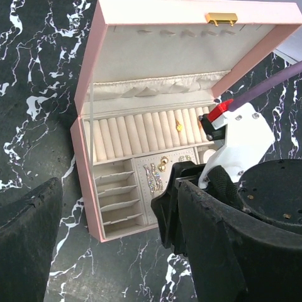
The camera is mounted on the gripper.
end effector to the box @ (79, 158) axial: 170 mm
end effector lateral offset to the box @ (79, 158): left by 62 mm
